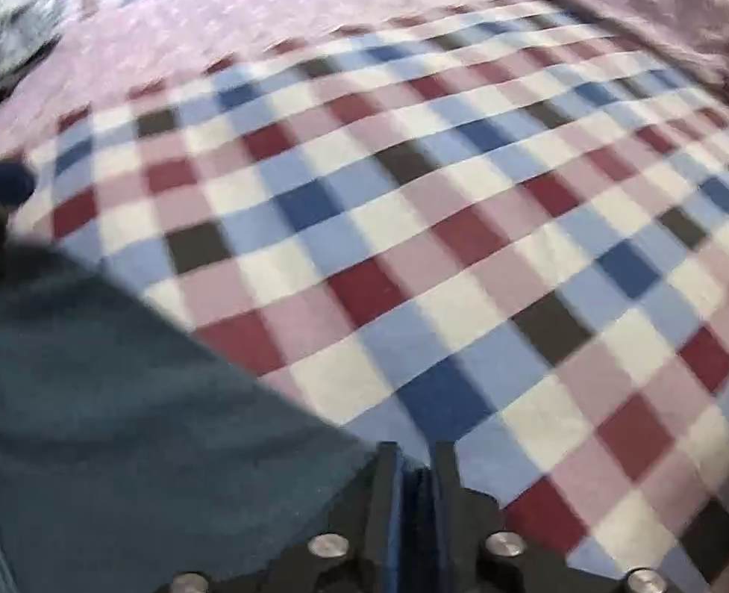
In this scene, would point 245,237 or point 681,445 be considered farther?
point 245,237

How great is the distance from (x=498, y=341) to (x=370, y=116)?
0.438 ft

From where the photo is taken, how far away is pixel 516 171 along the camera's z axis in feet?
0.644

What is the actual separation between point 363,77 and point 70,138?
170 millimetres

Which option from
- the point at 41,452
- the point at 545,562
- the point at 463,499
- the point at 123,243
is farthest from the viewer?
the point at 123,243

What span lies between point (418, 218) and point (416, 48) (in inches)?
6.13

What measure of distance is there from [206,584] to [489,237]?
15.3 centimetres

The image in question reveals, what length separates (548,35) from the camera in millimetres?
286

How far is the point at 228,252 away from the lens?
16.9 centimetres

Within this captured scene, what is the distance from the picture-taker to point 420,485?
117 mm

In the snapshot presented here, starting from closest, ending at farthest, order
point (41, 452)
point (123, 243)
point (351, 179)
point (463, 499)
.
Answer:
point (463, 499), point (41, 452), point (123, 243), point (351, 179)

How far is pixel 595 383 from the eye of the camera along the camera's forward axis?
0.139m

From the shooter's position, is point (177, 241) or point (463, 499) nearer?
point (463, 499)

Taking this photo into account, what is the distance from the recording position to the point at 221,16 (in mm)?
315

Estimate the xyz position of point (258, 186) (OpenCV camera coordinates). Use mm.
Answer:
(-47, -48, 193)

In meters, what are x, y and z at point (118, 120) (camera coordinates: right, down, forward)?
(-0.137, -0.099, 0.215)

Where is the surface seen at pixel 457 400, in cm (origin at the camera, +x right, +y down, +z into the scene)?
(2.9, 3.2, 13.8)

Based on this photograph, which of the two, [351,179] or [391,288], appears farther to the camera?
[351,179]

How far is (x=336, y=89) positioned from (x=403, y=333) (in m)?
0.153

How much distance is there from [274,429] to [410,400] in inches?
1.67

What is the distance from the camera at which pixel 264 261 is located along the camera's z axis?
169 mm

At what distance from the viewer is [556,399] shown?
0.137 meters

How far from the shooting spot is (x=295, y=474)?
0.118m
